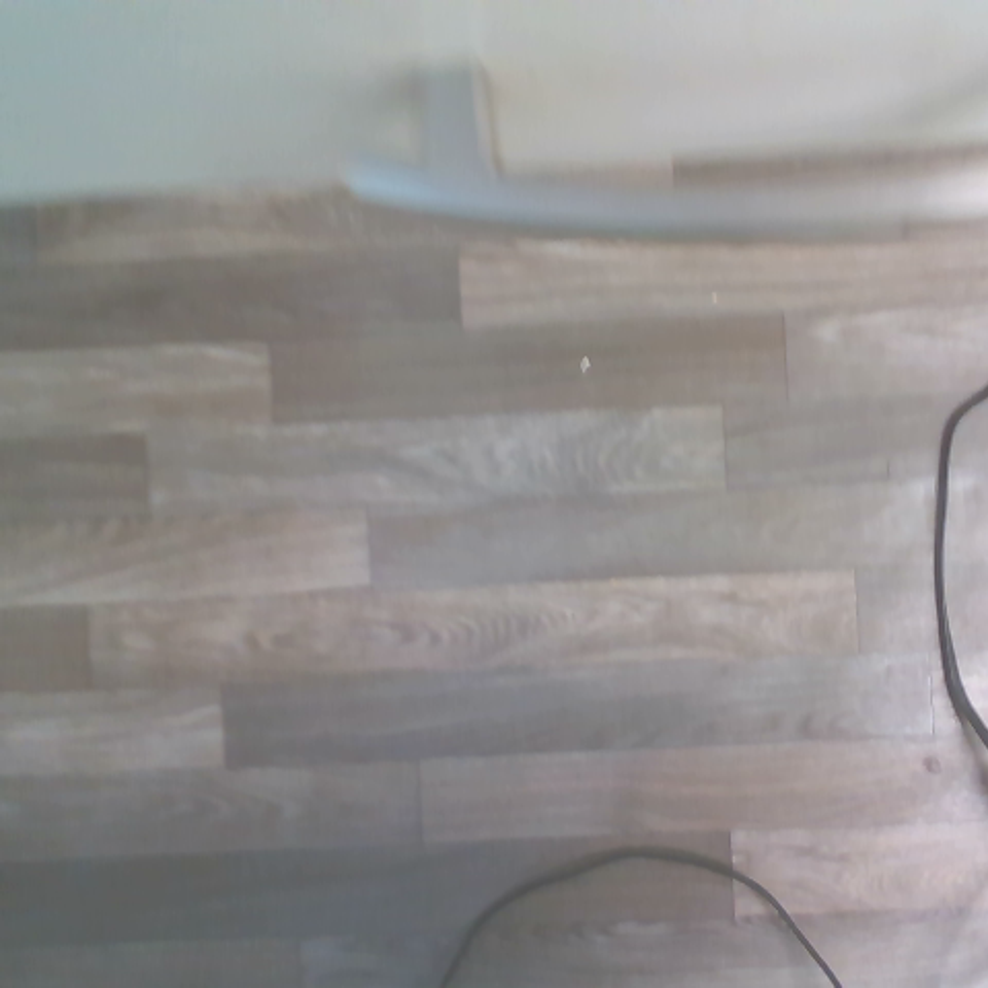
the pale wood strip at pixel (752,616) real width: 5.9 centimeters
